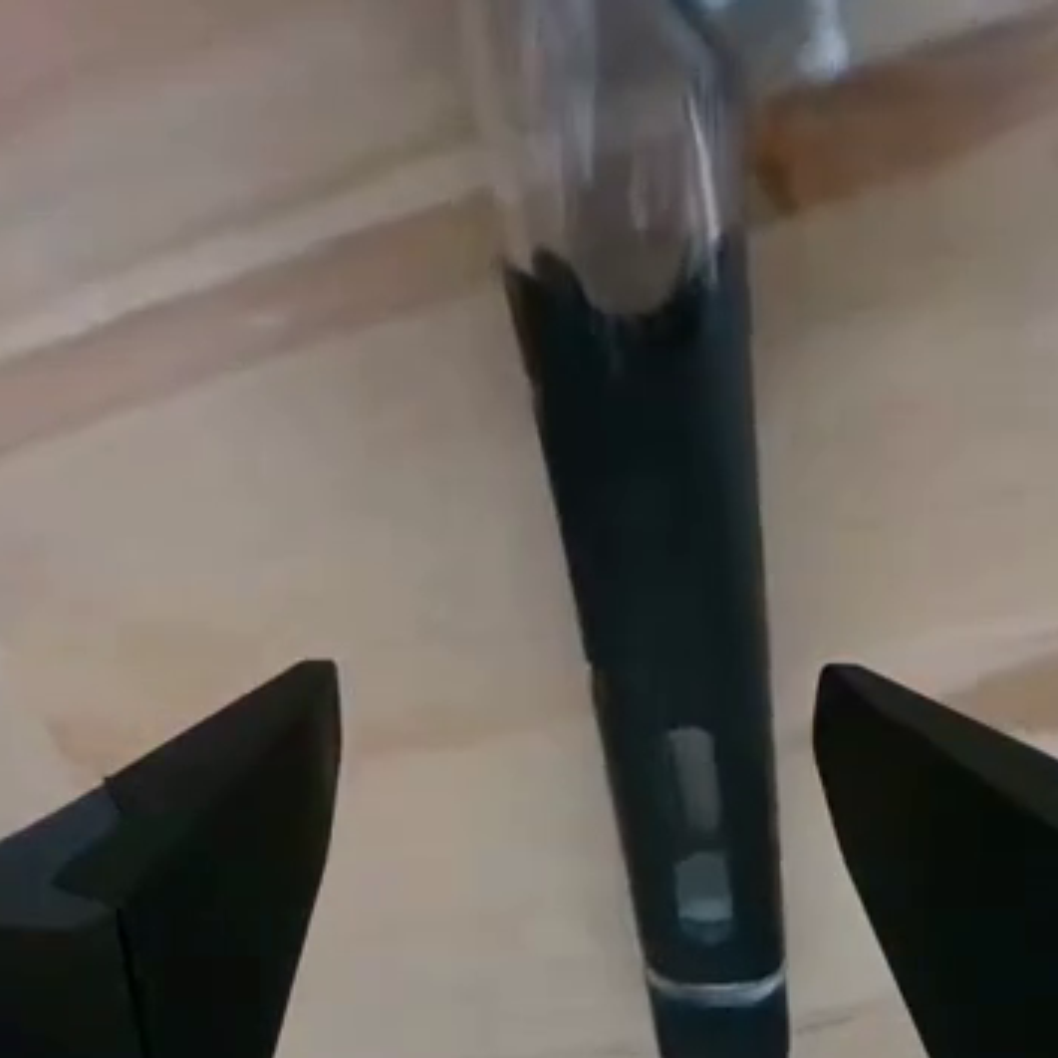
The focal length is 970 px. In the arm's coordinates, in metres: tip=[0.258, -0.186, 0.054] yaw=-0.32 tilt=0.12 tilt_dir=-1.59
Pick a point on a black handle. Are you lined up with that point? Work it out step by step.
Black handle: pixel (664, 599)
Going straight down, the gripper lands at: (574, 605)
Error right in the picture ≈ 0.012 m
Error up in the picture ≈ 0.003 m
Picture right, in the arm's axes = (cos(yaw), sin(yaw)) = (cos(-0.32), sin(-0.32)) = (0.949, -0.315)
Picture up, in the arm's axes = (-sin(yaw), cos(yaw)) = (0.315, 0.949)
Move = error right × picture right + error up × picture up = 0.012 × (0.949, -0.315) + 0.003 × (0.315, 0.949) = (0.012, -0.001) m
New position = tip + move = (0.258, -0.186) + (0.012, -0.001) = (0.270, -0.187) m
Length of the move = √(0.012² + (-0.001)²) = 0.012 m
Lined up (within 0.02 m)? 0.012 < 0.02, so yes
